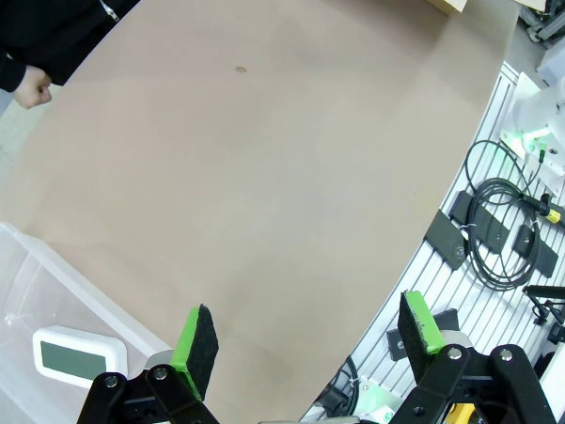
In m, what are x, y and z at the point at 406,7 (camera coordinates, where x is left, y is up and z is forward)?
(-0.223, 0.370, 0.508)

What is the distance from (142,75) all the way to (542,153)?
83.0cm

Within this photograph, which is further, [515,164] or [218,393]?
[515,164]

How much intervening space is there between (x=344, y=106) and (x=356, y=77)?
5.6 cm

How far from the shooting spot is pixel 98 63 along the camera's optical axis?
45.8cm

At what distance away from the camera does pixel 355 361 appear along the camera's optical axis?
57.8 centimetres

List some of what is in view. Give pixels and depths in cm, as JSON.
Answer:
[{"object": "bare clock", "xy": [77, 358], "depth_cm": 36.3}]

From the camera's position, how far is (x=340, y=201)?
1.513 feet

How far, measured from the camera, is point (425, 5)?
0.513 m

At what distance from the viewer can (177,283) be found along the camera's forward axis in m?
0.433

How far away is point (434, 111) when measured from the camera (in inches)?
19.19

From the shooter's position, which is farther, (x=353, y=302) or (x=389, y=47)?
(x=389, y=47)

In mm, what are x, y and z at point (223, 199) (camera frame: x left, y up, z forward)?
(79, 16, 450)

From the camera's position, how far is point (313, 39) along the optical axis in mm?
485

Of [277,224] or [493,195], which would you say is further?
[493,195]

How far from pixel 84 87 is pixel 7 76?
0.585 ft

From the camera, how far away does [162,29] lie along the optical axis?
47.1 centimetres

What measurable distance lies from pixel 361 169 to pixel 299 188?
3.66 inches
